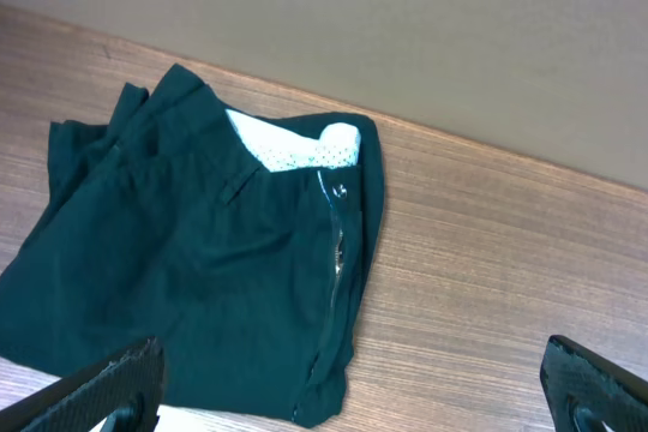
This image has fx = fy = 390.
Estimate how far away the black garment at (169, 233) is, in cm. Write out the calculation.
True size ≈ 26.4 cm
Endpoints: (49, 202), (364, 284)
Size in the image = sqrt((364 - 49)^2 + (284 - 202)^2) = 325 px
Distance from the camera = focal length * true size / size in the image = 390 * 26.4 / 325 = 31.7 cm
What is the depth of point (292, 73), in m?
0.427
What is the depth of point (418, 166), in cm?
42.4
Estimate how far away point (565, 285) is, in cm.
38.5
